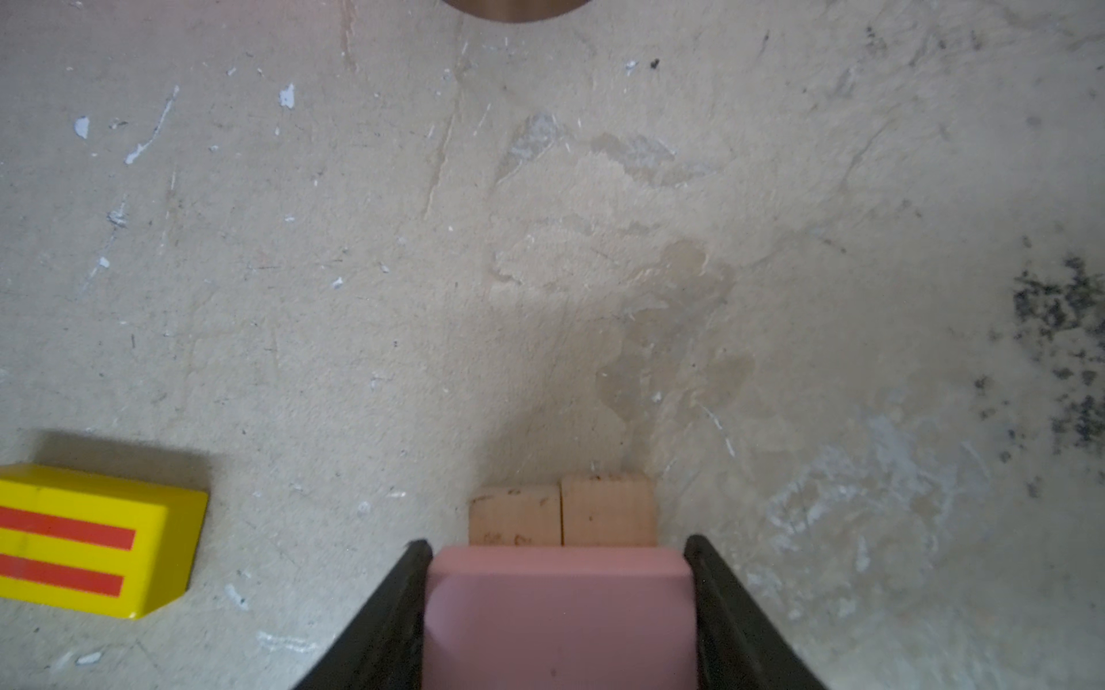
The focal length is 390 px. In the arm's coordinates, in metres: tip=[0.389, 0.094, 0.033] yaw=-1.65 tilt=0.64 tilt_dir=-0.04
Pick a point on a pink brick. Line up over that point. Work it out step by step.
Pink brick: at (558, 616)
Spot straight below the gripper: (547, 564)
Error right in the image ≈ 0.002 m
Error up in the image ≈ -0.005 m
Image right, in the arm's axes = (cos(yaw), sin(yaw)) = (cos(-1.65), sin(-1.65)) = (-0.079, -0.997)
Image up, in the arm's axes = (-sin(yaw), cos(yaw)) = (0.997, -0.079)
Move = error right × image right + error up × image up = 0.002 × (-0.079, -0.997) + (-0.005) × (0.997, -0.079) = (-0.005, -0.002) m
Target = tip + move = (0.389, 0.094) + (-0.005, -0.002) = (0.384, 0.092) m
Length of the move = √((-0.005)² + (-0.002)²) = 0.005 m
Lined up to begin with (within 0.02 m)? 0.005 < 0.02, so yes
